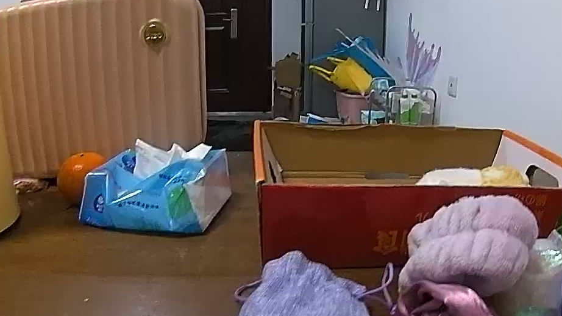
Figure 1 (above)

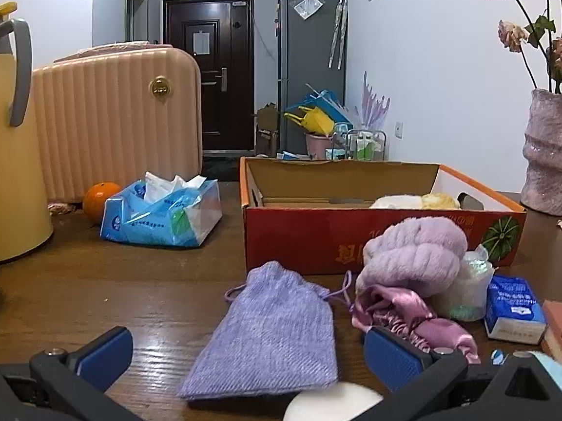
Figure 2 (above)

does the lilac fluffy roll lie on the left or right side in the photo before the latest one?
right

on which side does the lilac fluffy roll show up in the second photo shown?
right

